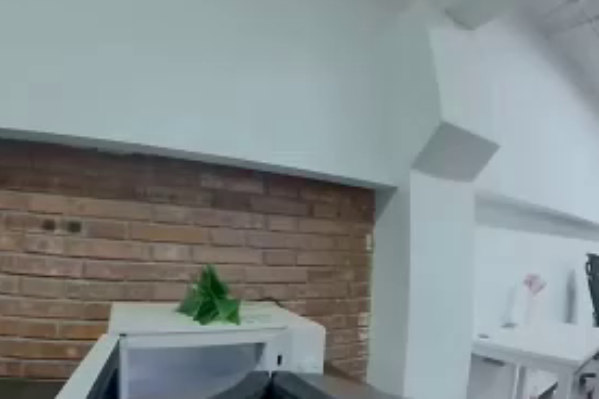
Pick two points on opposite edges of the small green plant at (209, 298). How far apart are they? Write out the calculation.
Actual size ≈ 12.7 cm
Edges: (191, 286), (240, 319)
Apparent size = √((240 − 191)² + (319 − 286)²) = 59 px
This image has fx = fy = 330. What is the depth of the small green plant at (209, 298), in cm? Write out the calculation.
Distance from the camera = focal length × actual size / apparent size = 330 × 12.7 / 59 = 71.0 cm
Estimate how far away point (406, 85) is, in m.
1.144
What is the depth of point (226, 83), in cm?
91.2
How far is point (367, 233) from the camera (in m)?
1.256
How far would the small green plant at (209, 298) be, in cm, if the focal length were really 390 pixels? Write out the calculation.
Distance from the camera = focal length × actual size / apparent size = 390 × 12.7 / 59 = 83.9 cm
